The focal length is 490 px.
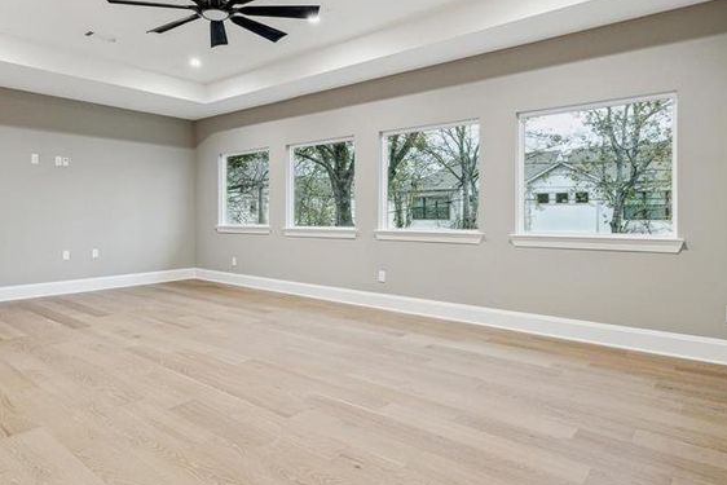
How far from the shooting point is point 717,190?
3901 mm

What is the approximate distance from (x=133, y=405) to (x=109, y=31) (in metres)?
3.66

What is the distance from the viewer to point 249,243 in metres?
6.82

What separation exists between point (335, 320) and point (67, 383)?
257 centimetres

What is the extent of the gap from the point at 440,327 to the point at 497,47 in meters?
2.61

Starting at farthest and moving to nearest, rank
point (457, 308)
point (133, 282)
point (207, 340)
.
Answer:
point (133, 282), point (457, 308), point (207, 340)

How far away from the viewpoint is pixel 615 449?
8.00ft

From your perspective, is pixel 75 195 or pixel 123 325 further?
pixel 75 195

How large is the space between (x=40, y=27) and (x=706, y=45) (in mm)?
5507

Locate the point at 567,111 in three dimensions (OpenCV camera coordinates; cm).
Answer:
(170, -115, 451)

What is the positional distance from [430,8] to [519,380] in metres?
3.09

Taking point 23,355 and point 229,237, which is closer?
point 23,355

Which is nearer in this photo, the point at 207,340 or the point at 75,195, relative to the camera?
the point at 207,340

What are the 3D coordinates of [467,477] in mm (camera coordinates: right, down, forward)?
(381, 917, 2067)

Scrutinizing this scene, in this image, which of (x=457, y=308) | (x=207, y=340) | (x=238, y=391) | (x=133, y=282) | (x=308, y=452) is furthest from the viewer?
(x=133, y=282)

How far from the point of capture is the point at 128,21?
4079 millimetres

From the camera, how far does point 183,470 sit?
1929 mm

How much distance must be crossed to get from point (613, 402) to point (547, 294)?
5.23 ft

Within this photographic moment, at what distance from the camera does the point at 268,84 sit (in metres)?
5.64

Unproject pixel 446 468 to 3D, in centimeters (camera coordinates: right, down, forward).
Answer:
(31, 91, 213)

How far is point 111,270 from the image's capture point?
633 cm

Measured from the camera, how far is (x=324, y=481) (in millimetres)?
1939

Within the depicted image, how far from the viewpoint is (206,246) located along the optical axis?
7362 mm
